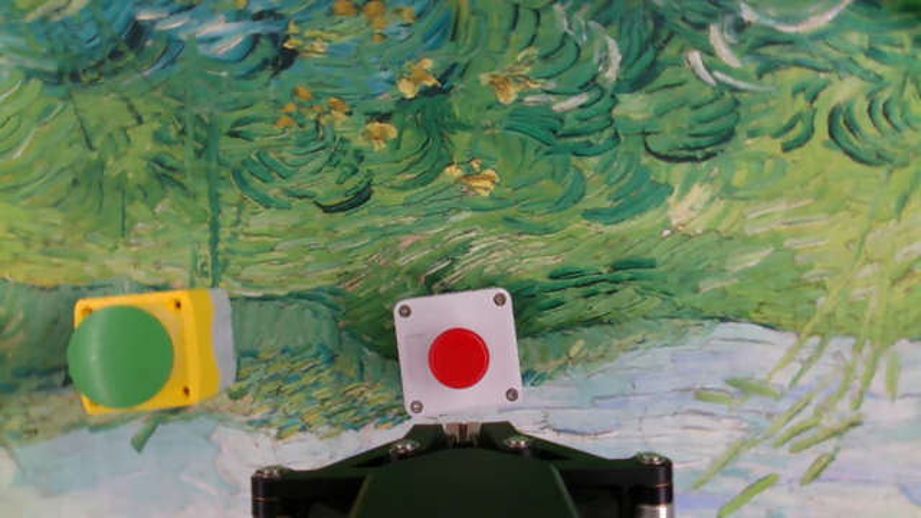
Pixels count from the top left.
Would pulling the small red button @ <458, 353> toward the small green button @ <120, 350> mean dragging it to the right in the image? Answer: no
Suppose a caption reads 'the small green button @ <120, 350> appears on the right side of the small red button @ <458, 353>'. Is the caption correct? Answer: no
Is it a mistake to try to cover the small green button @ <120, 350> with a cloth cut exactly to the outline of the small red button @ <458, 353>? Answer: yes
